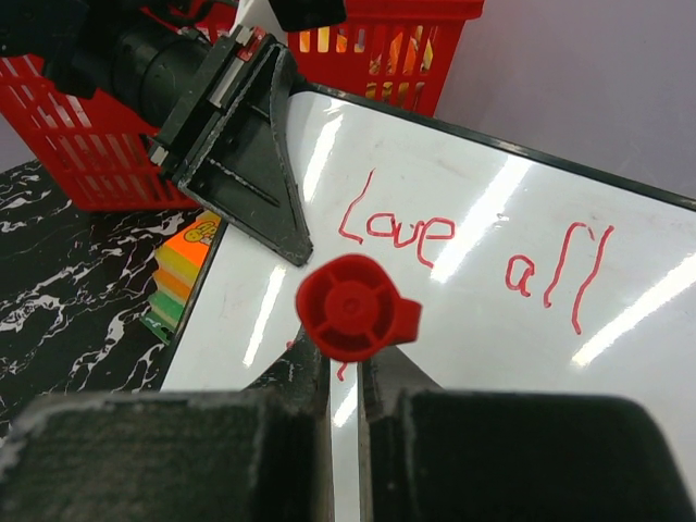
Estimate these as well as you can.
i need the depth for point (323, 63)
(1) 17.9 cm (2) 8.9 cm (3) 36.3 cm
3
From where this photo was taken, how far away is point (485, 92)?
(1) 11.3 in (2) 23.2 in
2
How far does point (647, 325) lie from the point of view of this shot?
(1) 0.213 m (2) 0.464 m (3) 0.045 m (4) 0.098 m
1
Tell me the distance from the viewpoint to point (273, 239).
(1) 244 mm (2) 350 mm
1
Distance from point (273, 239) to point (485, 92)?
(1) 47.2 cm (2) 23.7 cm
1
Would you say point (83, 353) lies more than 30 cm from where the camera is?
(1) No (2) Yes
2
